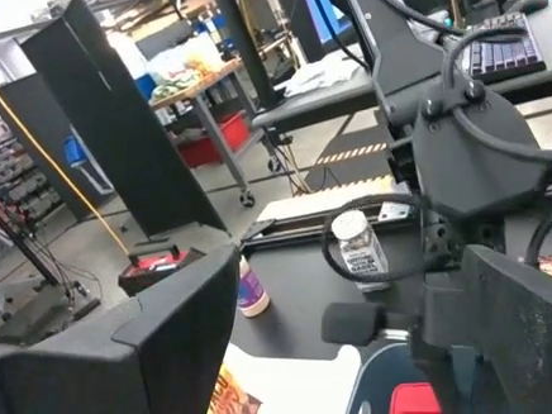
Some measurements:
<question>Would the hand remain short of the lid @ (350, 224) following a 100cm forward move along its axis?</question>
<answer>No</answer>
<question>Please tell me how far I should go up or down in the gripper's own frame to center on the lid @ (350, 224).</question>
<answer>Down: 16.8cm</answer>
